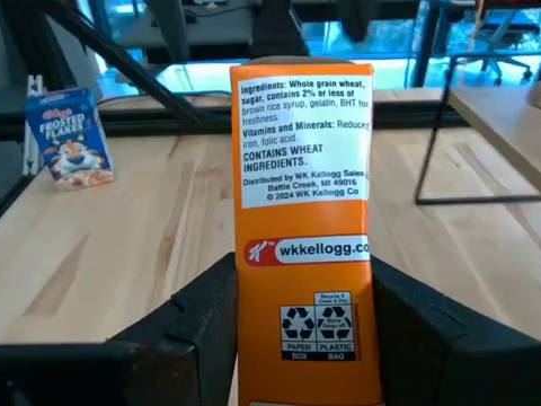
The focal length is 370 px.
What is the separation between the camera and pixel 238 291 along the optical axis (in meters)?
0.090

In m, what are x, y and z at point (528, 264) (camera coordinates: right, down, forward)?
(0.266, 0.064, 0.378)

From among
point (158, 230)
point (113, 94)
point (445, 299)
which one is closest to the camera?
point (445, 299)

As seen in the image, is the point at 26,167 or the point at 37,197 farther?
the point at 26,167

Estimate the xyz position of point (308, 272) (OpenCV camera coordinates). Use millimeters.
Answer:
(9, 16, 87)

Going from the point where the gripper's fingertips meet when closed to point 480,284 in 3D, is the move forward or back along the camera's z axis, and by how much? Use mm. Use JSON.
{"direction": "forward", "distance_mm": 248}

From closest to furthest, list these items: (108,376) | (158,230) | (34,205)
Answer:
(108,376), (158,230), (34,205)

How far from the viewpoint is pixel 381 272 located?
0.291 ft

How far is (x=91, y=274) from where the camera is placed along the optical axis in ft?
1.231

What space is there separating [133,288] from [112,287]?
0.074 ft

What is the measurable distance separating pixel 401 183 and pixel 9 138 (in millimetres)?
643

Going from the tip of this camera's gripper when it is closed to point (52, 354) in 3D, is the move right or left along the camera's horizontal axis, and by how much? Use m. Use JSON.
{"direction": "left", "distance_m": 0.030}

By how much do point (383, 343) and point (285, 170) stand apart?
4.6cm

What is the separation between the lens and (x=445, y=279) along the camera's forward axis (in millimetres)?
365

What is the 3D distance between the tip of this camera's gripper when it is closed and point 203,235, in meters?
0.325

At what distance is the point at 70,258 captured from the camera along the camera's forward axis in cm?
39.3

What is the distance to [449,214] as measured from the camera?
1.451 ft

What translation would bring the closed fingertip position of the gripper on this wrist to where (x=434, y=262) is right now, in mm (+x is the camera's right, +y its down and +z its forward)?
(162, 43, 274)

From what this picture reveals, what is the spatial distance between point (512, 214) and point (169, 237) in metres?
0.408

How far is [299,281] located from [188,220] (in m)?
0.371

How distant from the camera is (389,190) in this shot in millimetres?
486

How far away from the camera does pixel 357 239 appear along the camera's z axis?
8.7cm

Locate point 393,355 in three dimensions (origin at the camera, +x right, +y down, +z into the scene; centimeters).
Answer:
(2.6, 3.2, 7.7)

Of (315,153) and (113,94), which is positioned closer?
(315,153)

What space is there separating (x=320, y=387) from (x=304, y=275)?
0.025m

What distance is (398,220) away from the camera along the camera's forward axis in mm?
436
